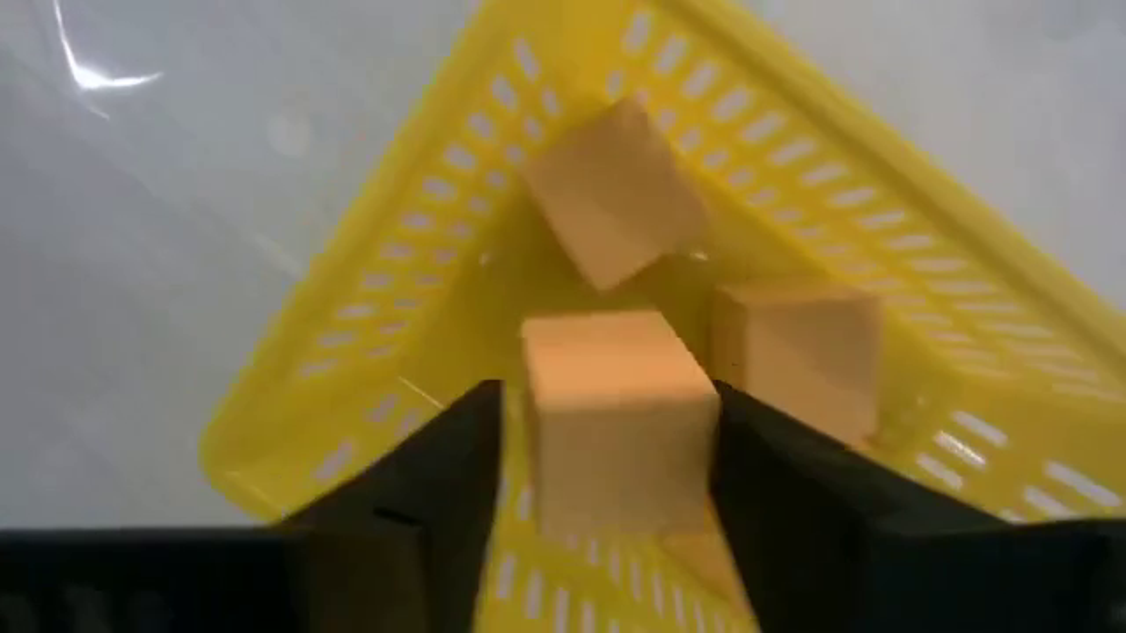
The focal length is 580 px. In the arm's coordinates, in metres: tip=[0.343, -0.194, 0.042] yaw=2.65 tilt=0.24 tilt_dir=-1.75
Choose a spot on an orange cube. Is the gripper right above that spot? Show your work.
Orange cube: at (618, 414)
Spot straight below the gripper: (614, 409)
Gap right in the picture ≈ 0.000 m
Gap up in the picture ≈ 0.004 m
Picture right, in the arm's axes = (cos(yaw), sin(yaw)) = (cos(2.65), sin(2.65)) = (-0.882, 0.472)
Picture up, in the arm's axes = (-sin(yaw), cos(yaw)) = (-0.472, -0.882)
Move = gap right × picture right + gap up × picture up = 0.000 × (-0.882, 0.472) + 0.004 × (-0.472, -0.882) = (-0.002, -0.004) m
Target = tip + move = (0.343, -0.194) + (-0.002, -0.004) = (0.341, -0.198) m
Length of the move = √((-0.002)² + (-0.004)²) = 0.004 m
Lined up (within 0.02 m)? 0.004 < 0.02, so yes
